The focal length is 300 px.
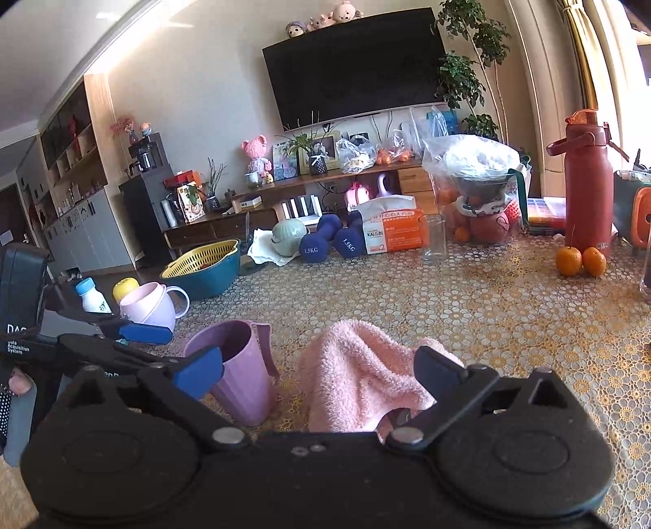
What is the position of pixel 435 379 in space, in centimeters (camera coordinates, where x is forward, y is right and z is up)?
(10.3, 4.4, -3.8)

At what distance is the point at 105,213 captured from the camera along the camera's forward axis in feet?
8.569

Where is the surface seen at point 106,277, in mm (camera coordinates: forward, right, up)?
(2955, -2517, -2)

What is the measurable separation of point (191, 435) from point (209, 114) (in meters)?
2.648

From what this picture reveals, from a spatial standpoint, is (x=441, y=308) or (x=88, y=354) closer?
(x=88, y=354)

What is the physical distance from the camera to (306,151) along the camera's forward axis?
1914mm

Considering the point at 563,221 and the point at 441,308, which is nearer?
the point at 441,308

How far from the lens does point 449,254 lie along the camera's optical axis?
1.785 ft

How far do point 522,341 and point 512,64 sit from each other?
5.980 ft

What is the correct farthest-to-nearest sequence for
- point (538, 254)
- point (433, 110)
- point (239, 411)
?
1. point (433, 110)
2. point (538, 254)
3. point (239, 411)

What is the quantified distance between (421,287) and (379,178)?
1415mm

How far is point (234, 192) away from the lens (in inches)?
90.18

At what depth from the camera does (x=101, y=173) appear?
8.241ft

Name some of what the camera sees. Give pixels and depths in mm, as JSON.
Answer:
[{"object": "pink towel", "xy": [357, 374], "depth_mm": 260}]

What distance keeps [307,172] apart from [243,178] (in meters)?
0.588

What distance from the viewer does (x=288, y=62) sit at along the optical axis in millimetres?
1694

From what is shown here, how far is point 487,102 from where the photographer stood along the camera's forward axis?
1.369 meters

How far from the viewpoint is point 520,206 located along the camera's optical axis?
44.0cm
